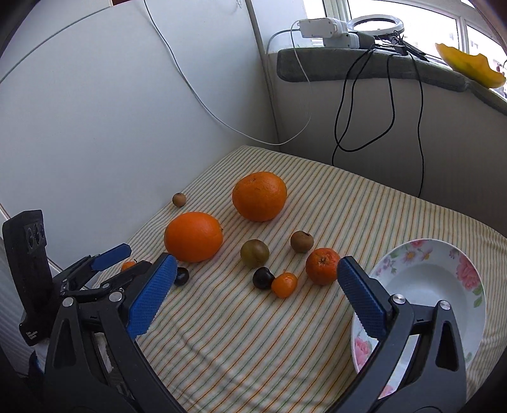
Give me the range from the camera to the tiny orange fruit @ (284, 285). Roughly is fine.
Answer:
0.18 m
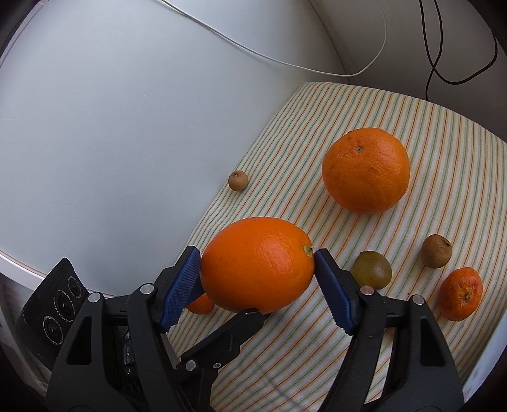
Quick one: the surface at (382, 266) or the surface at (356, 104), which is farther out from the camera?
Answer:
the surface at (356, 104)
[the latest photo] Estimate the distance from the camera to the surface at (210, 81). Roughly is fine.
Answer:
0.20 m
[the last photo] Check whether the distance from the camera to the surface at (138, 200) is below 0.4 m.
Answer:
yep
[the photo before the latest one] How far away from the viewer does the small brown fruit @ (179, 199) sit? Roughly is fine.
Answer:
0.32 m
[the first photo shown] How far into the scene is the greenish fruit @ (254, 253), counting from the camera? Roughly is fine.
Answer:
0.21 m
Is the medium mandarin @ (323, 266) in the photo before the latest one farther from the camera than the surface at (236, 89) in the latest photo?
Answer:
nope
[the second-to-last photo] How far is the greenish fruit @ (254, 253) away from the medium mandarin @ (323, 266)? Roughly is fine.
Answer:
0.08 m
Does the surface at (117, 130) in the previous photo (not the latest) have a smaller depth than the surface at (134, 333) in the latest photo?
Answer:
nope
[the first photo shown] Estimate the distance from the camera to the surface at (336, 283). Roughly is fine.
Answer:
0.18 m
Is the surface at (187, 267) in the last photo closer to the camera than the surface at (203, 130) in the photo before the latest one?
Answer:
yep
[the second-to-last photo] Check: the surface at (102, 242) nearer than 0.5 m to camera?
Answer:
yep
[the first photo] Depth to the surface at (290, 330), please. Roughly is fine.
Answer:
0.16 m
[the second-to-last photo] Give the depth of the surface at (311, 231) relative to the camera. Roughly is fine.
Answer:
0.24 m
